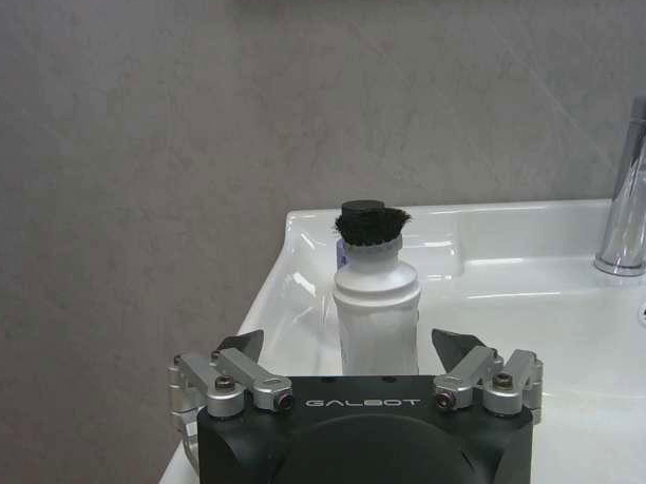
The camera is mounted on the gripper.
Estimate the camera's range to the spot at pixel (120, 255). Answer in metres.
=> 0.578 metres
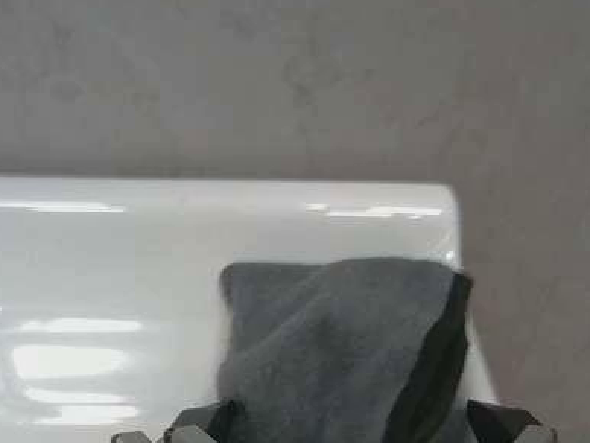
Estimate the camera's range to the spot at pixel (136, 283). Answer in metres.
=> 0.263 metres
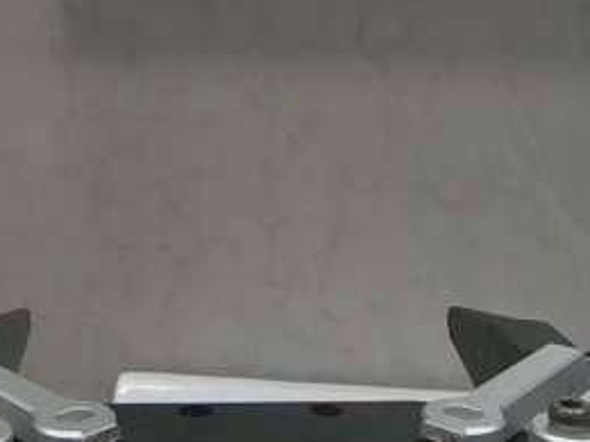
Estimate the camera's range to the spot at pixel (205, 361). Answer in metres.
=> 0.677 metres
